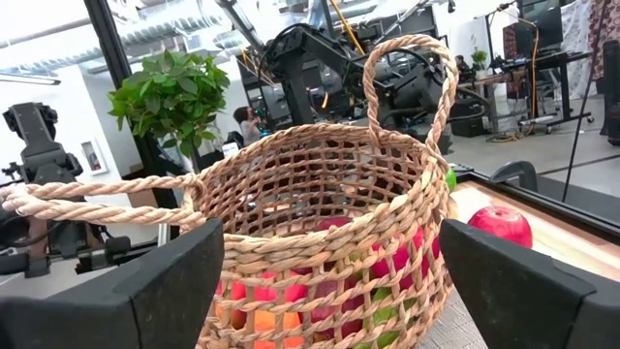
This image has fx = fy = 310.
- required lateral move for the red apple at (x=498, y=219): right
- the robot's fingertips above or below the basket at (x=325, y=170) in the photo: below
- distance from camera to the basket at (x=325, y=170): 482 millimeters
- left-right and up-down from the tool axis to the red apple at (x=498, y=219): 232 millimeters right / 135 millimeters down
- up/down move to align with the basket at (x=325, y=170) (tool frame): 104 millimeters down
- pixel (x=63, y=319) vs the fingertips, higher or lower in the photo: lower
